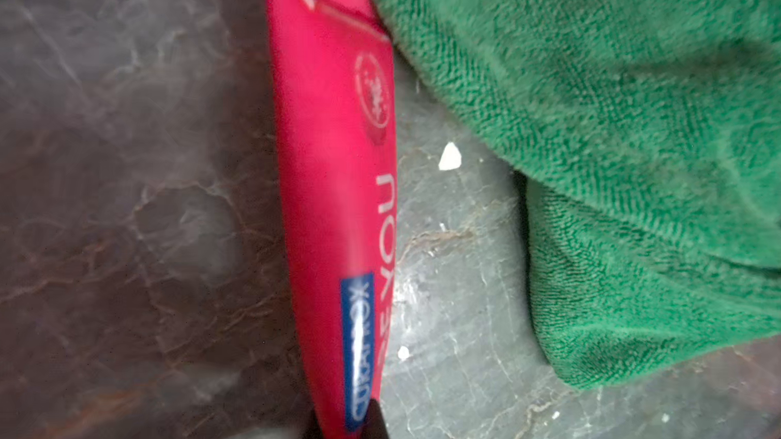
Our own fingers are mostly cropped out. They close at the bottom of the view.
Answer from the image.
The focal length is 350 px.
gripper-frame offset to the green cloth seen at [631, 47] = Right: 7.7 centimetres, up: 8.5 centimetres, forward: 4.0 centimetres.
